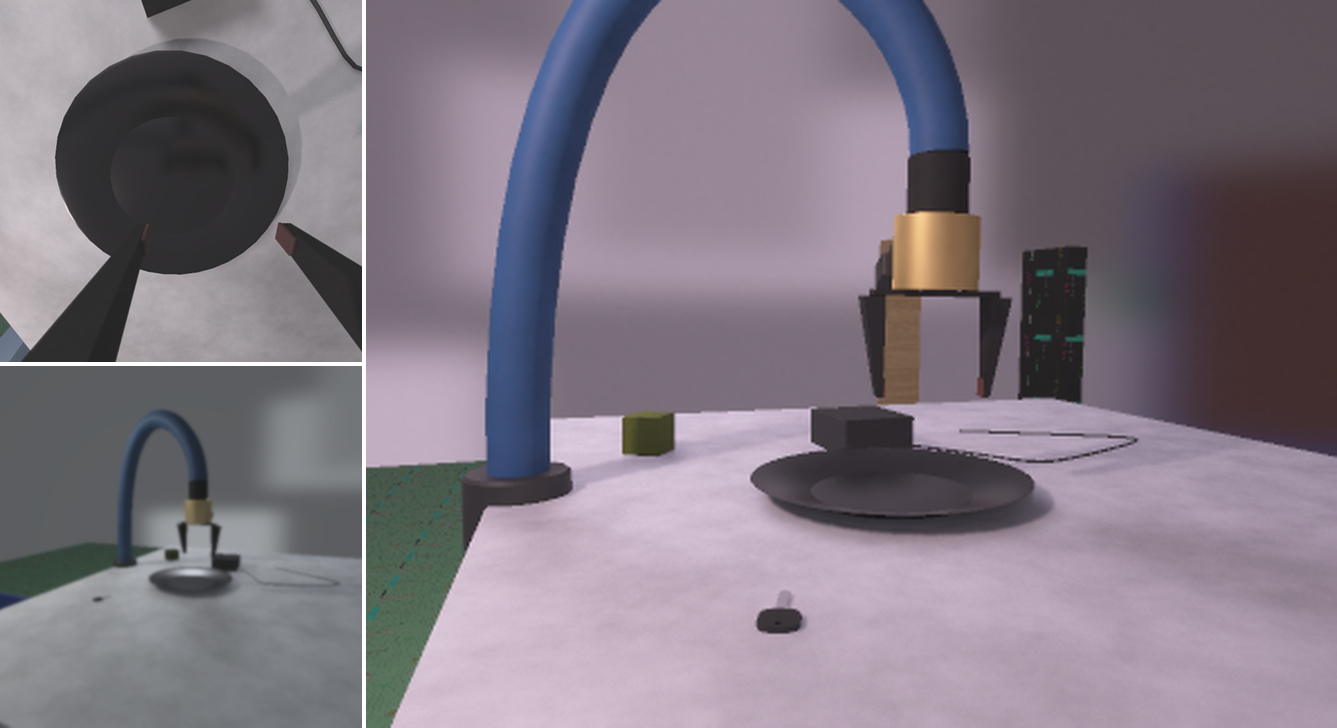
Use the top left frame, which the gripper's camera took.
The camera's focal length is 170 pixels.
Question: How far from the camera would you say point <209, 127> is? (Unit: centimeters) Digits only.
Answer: 17.6

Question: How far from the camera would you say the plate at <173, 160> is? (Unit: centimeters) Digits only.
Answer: 18.8

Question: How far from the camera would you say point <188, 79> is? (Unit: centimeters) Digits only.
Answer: 15.4

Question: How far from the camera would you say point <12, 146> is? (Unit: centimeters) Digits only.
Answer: 19.0

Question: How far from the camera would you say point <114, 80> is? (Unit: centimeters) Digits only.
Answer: 15.3

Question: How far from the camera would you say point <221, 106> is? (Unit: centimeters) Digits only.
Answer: 16.3

